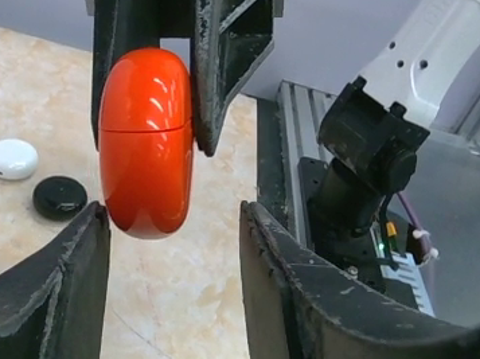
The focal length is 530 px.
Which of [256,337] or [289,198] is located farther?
[289,198]

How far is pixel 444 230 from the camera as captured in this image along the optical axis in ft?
2.100

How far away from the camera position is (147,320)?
1.346 ft

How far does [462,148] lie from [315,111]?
23.8 cm

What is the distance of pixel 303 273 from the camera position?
9.8cm

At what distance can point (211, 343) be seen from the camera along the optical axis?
0.415m

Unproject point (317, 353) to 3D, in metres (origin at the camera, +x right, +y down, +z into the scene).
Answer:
(0.010, 0.023, 0.072)

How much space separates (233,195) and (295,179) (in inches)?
3.55

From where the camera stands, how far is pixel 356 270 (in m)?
0.517

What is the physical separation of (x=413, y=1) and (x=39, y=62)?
523mm

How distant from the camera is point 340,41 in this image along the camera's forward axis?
0.791 m

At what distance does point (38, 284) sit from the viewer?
0.283 feet

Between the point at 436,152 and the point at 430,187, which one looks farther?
the point at 436,152

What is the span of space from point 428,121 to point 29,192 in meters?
0.367

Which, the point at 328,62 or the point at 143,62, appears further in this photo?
the point at 328,62

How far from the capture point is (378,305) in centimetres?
8.6

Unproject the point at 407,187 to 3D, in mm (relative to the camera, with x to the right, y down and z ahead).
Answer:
(209, 9, 693)
